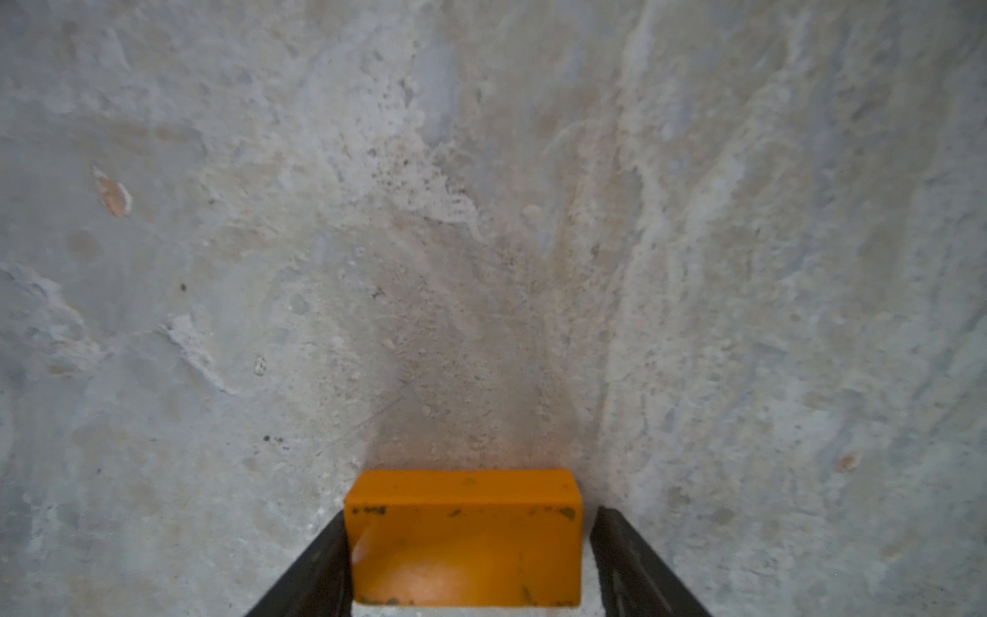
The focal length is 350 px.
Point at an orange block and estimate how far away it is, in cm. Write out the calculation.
Pixel: (457, 538)
Endpoints: (348, 538), (581, 538)
Size in pixels = 581 - 348 = 233 px
True size ≈ 5.6 cm
Depth = focal length * true size / size in pixels = 350 * 5.6 / 233 = 8.4 cm
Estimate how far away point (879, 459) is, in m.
0.090
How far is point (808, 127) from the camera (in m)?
0.078
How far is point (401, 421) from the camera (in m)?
0.095
